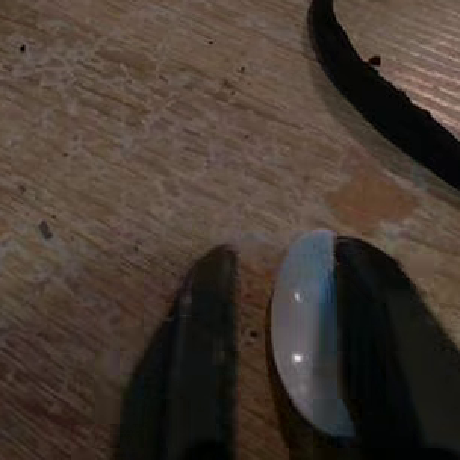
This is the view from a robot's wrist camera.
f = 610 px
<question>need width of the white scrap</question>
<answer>1.1 centimeters</answer>
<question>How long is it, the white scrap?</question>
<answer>3.3 centimeters</answer>
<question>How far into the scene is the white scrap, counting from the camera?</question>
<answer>9.9 centimeters</answer>
